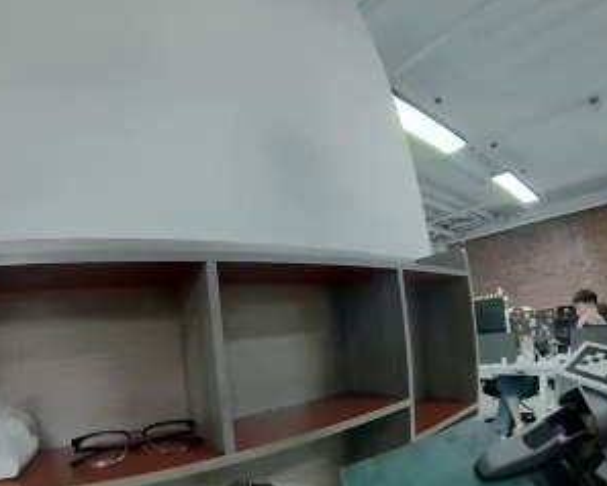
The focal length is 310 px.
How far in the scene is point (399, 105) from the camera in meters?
1.877

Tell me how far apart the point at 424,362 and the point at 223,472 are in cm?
51.9

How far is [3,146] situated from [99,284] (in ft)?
0.827

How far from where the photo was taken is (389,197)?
0.765m

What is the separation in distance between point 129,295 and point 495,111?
3229 millimetres

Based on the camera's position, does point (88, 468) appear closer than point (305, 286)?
Yes

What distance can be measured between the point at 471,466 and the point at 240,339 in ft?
1.100

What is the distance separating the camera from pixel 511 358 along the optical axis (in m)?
2.132

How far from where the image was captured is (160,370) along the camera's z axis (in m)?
0.351

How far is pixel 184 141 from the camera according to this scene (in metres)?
0.482

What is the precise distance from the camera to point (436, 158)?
3.306m

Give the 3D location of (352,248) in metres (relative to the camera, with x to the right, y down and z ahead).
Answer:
(0.098, 0.009, 0.635)

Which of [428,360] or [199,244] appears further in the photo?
[428,360]

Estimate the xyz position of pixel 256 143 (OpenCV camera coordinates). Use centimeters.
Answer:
(-8.0, -18.0, 56.6)

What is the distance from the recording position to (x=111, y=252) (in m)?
0.258

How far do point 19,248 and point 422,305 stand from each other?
763 millimetres

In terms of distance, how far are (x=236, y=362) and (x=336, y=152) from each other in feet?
1.601

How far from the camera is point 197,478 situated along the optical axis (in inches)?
12.69

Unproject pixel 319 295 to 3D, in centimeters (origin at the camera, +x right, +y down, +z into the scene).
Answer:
(3.0, 9.1, 54.9)

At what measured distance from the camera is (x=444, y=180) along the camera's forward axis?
3810mm

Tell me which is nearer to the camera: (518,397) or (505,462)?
(505,462)

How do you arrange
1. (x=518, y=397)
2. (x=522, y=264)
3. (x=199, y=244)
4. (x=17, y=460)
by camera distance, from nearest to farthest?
(x=17, y=460) → (x=199, y=244) → (x=518, y=397) → (x=522, y=264)

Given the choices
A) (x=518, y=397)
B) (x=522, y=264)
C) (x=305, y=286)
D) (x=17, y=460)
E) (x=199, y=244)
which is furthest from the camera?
(x=522, y=264)
